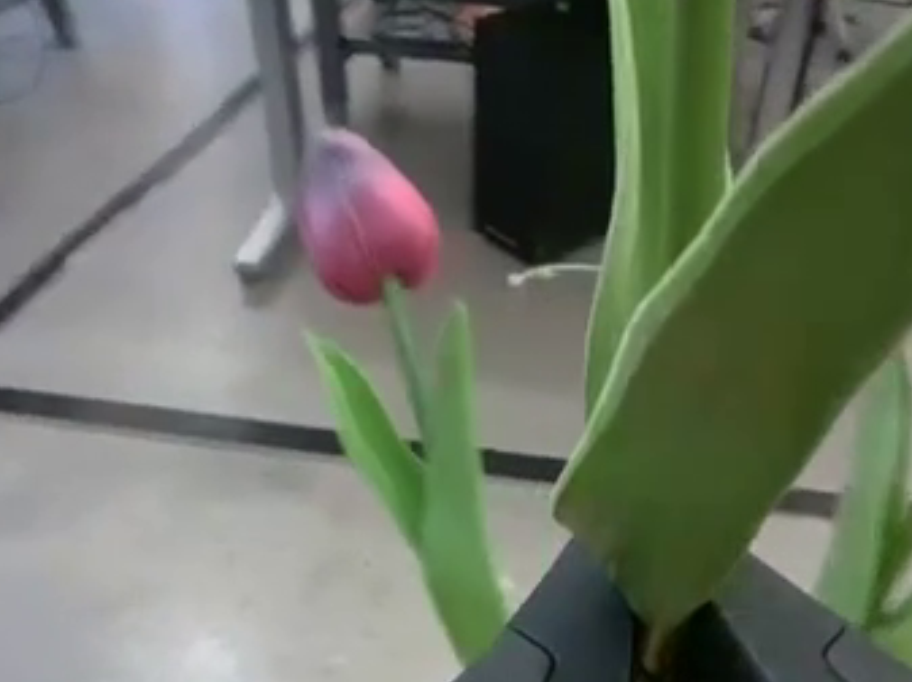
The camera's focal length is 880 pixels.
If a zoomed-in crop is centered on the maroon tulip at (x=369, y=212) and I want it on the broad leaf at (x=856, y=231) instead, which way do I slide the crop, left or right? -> Right
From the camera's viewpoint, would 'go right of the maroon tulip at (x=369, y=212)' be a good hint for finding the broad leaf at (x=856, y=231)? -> Yes
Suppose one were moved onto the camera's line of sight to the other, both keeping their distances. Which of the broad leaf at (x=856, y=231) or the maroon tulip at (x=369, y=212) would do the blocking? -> The broad leaf
